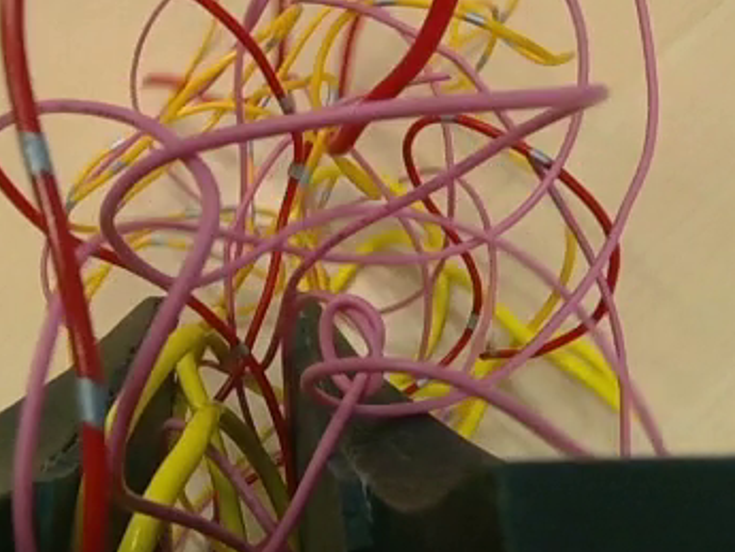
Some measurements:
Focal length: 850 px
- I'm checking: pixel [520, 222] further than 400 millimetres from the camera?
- nope
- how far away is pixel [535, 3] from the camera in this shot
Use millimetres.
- The range from the camera to pixel [535, 3] is 205 millimetres.
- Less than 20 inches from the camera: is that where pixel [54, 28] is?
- yep
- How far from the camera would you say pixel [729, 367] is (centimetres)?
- The range from the camera to pixel [729, 367] is 16.8 centimetres.
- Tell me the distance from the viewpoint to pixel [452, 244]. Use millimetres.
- Along the camera's viewing axis, pixel [452, 244] is 180 millimetres out.
